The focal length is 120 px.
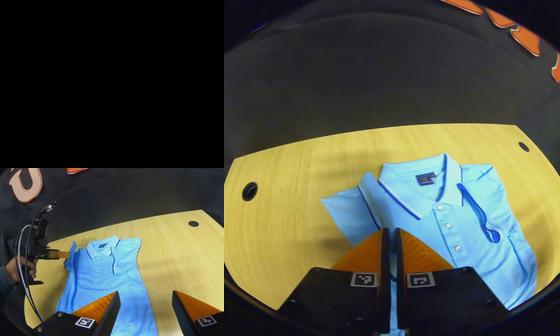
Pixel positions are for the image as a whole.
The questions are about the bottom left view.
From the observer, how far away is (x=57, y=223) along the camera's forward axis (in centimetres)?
61.3

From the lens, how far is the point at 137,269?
1.136 feet

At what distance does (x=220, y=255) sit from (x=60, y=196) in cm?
73.3

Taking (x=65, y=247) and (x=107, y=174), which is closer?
(x=107, y=174)

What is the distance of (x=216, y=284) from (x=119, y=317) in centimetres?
28.8

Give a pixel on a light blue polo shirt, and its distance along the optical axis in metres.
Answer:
[107, 281], 0.359 metres

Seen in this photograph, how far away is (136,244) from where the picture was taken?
43.9 centimetres

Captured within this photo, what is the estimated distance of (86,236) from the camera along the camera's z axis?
644 mm

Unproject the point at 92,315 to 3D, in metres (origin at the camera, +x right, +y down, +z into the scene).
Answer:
(-0.024, 0.069, 0.092)

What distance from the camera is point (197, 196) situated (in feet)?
1.275

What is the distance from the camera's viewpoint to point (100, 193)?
44.5cm

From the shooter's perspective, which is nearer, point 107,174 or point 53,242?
point 107,174

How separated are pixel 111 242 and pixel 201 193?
0.542 m

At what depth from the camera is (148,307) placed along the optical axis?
24.9 centimetres

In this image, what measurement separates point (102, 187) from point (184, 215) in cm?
45.2

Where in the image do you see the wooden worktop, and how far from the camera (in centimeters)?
(198, 267), 26.4 centimeters

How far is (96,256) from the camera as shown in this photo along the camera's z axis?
47.2 cm

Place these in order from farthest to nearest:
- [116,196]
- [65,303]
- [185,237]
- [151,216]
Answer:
1. [151,216]
2. [116,196]
3. [185,237]
4. [65,303]

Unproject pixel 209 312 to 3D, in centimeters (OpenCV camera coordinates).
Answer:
(8.1, 6.7, 5.8)
